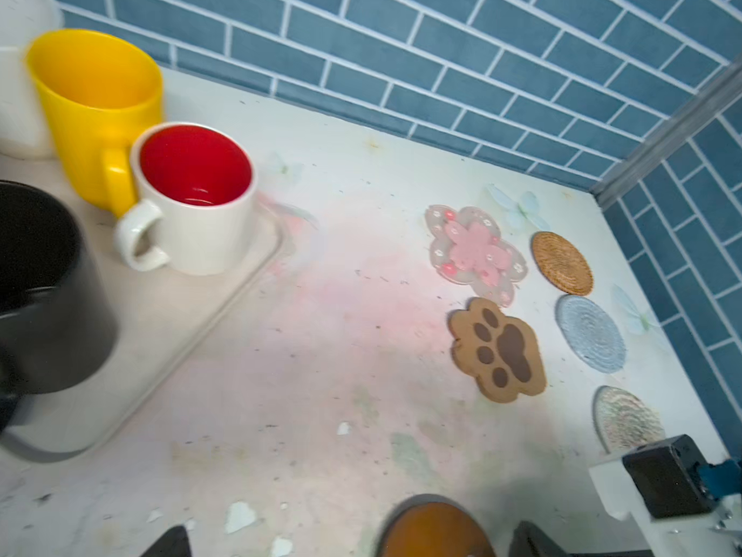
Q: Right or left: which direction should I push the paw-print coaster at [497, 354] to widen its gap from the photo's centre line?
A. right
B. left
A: A.
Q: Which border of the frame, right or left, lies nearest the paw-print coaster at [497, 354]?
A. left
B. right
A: B.
